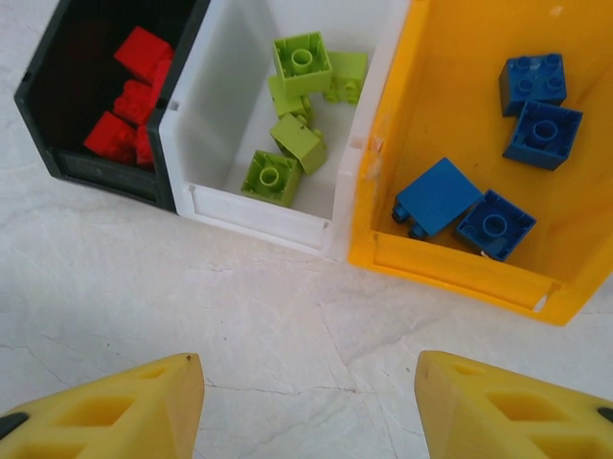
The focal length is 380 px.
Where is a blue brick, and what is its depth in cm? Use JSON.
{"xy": [496, 225], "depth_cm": 21.8}
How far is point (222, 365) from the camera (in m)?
0.26
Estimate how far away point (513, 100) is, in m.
0.23
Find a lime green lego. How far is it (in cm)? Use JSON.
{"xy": [271, 182], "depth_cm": 26.4}
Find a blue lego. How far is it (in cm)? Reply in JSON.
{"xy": [534, 78], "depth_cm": 23.3}
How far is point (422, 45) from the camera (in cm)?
21.4
